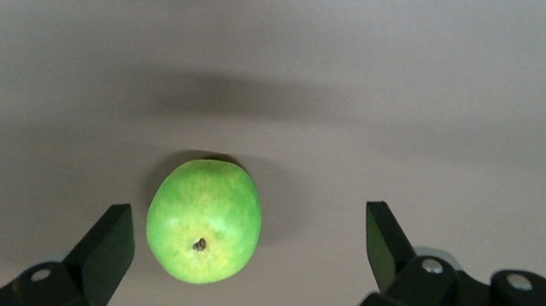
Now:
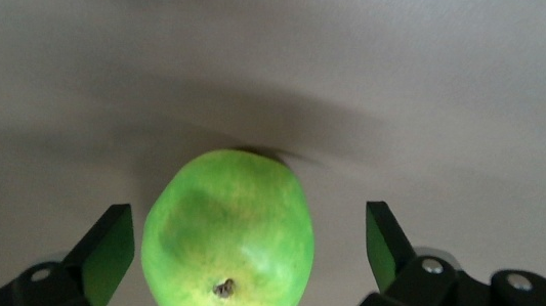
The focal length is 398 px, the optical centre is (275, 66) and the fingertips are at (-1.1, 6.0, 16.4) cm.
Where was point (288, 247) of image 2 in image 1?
[235, 213]
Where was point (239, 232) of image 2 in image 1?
[201, 208]
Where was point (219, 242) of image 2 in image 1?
[189, 215]
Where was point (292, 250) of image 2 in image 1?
[238, 214]
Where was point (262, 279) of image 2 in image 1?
[220, 234]
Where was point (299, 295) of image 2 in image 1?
[251, 244]
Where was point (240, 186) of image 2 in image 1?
[200, 180]
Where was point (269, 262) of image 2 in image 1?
[223, 223]
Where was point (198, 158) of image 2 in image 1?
[177, 168]
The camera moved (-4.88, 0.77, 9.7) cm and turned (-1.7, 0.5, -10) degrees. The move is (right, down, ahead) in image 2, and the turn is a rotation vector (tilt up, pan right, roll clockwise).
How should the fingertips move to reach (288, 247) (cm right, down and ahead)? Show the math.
Same point in image 1: (235, 213)
Lens distortion: small
With the camera's turn undone = (235, 213) rotated by (1.7, -0.5, 10) degrees = (208, 191)
Shift in x = 208 - 288 = -80 px
Pixels from centre = 208 - 275 = -67 px
Depth = (focal length * move right - pixels from centre * move ahead) / shift = (398 * (-4.88) - (-67) * 9.7) / (-80) = (-1942.24 - (-649.9)) / (-80) = -1292.34 / (-80) = 16.2 cm
Right of the camera = (x - centre x) * depth / focal length = (288 - 275) * 16.2 / 398 = 0.5 cm
Down from the camera = (y - centre y) * depth / focal length = (247 - 66) * 16.2 / 398 = 7.4 cm
Offset = (right, down, depth) - fingertips = (0.5, 7.4, 16.2) - (-1.1, 6.0, 16.4) = (1.6, 1.4, -0.2) cm
Between the fingers? maybe
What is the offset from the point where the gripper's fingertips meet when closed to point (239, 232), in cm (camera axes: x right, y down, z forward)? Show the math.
Same point in image 1: (201, 208)
Lens distortion: small
With the camera's turn undone = (201, 208) rotated by (1.7, -0.5, 10) degrees = (176, 180)
Shift in x = 176 - 239 = -63 px
Pixels from centre = 176 - 275 = -99 px
Depth = (focal length * move right - pixels from centre * move ahead) / shift = (398 * (-4.88) - (-99) * 9.7) / (-63) = (-1942.24 - (-960.3)) / (-63) = -981.94 / (-63) = 15.6 cm
Right of the camera = (x - centre x) * depth / focal length = (239 - 275) * 15.6 / 398 = -1.4 cm
Down from the camera = (y - centre y) * depth / focal length = (232 - 66) * 15.6 / 398 = 6.5 cm
Offset = (right, down, depth) - fingertips = (-1.4, 6.5, 15.6) - (-1.1, 6.0, 16.4) = (-0.3, 0.5, -0.8) cm
Between the fingers? yes
